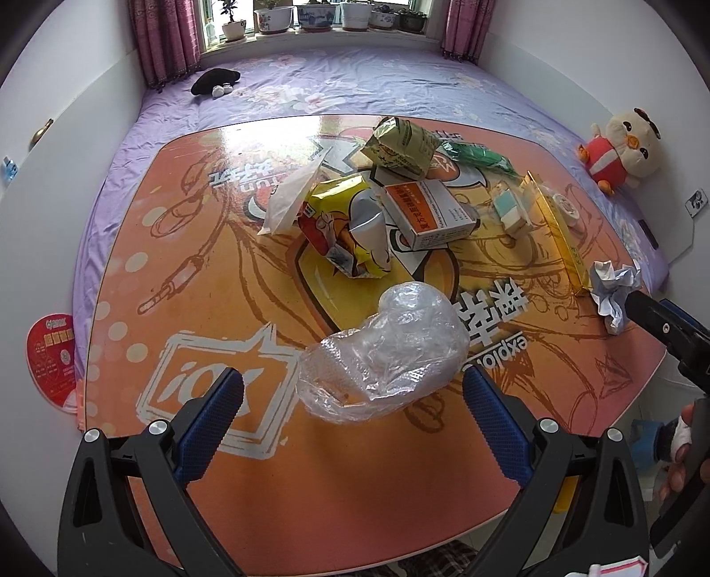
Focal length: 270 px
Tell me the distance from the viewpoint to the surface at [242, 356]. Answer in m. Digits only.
0.127

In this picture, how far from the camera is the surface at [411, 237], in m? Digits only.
0.164

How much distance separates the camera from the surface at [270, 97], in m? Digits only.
0.804

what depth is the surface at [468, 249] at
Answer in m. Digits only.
0.179

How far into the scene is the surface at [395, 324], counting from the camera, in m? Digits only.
0.101

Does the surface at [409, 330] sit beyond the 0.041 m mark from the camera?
Yes

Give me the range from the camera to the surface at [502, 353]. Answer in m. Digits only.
0.142

